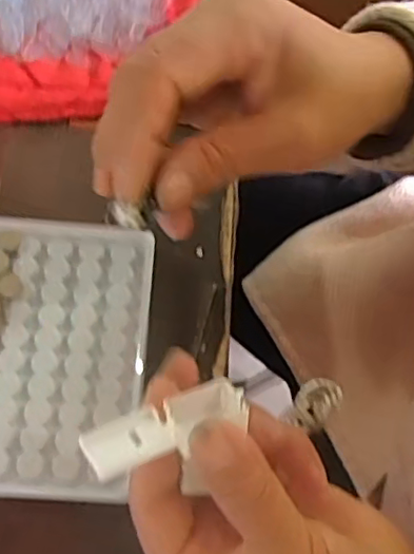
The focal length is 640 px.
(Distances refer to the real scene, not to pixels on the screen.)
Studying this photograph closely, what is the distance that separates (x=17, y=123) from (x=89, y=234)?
8.9 cm

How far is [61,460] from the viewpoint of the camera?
29.1cm

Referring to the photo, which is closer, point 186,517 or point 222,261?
point 186,517

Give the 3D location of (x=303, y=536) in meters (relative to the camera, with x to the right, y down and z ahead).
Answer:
(0.031, 0.083, 0.207)

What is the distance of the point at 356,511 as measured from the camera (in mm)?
245

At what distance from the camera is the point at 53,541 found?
1.017 ft

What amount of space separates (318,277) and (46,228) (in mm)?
184

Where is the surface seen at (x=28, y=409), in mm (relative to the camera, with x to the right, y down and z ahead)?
(-83, 62, 298)

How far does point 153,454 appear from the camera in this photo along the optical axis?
20.2 cm

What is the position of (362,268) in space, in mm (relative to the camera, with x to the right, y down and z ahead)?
(101, -6, 416)

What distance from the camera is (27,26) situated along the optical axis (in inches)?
14.88

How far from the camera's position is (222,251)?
350mm

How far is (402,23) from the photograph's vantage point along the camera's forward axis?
27.0 centimetres

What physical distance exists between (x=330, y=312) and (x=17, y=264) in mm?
199

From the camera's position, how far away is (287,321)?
41.7cm

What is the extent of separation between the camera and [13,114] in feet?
1.19

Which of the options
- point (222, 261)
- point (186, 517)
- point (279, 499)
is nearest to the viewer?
point (279, 499)

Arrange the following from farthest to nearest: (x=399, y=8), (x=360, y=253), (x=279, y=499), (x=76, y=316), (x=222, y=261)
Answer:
(x=360, y=253)
(x=222, y=261)
(x=76, y=316)
(x=399, y=8)
(x=279, y=499)

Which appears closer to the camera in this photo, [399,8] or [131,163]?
[131,163]

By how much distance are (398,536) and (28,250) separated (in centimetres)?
21.1

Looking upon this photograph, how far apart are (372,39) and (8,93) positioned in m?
0.21

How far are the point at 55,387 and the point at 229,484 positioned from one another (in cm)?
12.7
